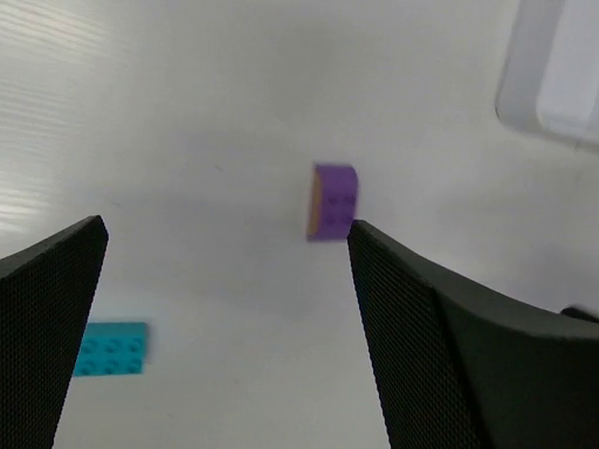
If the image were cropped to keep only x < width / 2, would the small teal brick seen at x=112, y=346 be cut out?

no

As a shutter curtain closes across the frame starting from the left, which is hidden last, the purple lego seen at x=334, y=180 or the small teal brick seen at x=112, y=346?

the purple lego

